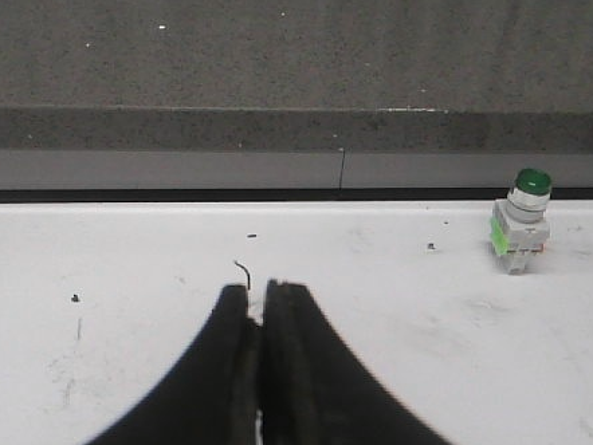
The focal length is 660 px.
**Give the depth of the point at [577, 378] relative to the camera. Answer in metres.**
I'd say 0.449 metres.

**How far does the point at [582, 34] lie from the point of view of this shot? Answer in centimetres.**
Around 64.8 centimetres.

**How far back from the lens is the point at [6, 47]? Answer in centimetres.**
Roughly 56.9 centimetres from the viewpoint.

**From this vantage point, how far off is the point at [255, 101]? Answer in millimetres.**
I'd say 522 millimetres.

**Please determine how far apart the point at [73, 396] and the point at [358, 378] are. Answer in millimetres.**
Looks like 370 millimetres.

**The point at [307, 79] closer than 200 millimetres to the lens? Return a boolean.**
false

